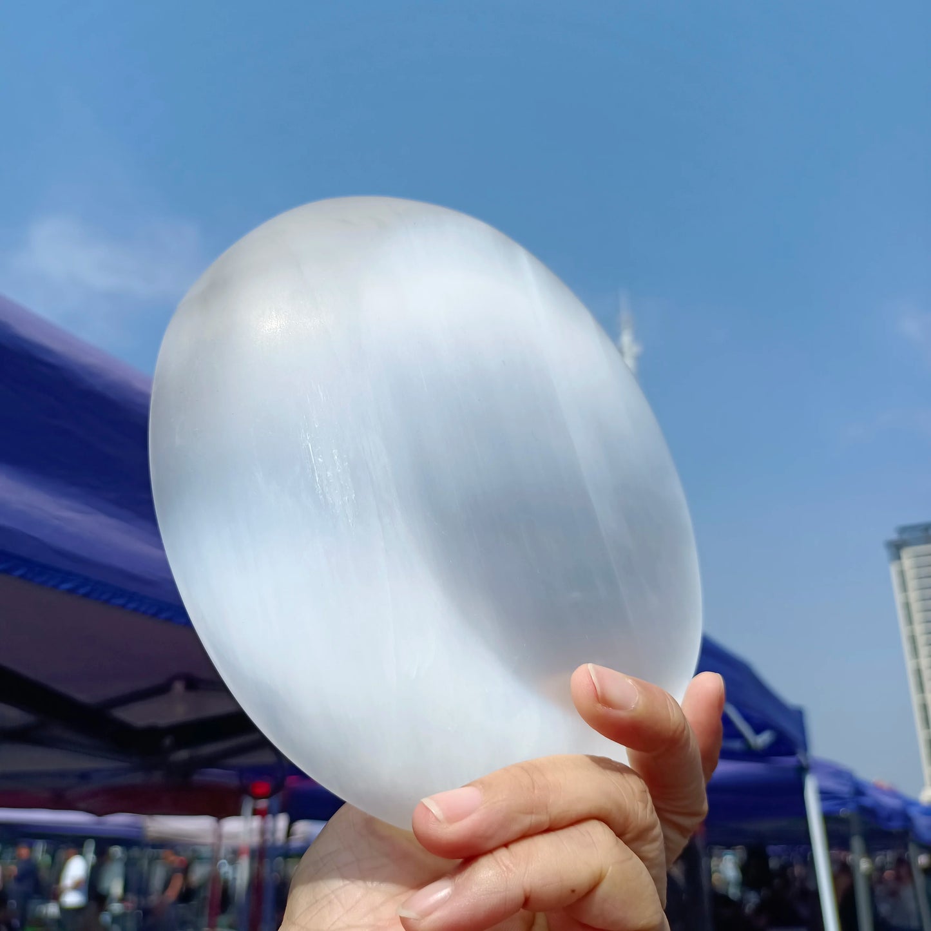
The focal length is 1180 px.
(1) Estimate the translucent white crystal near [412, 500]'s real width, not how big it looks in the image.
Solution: 5.0 inches
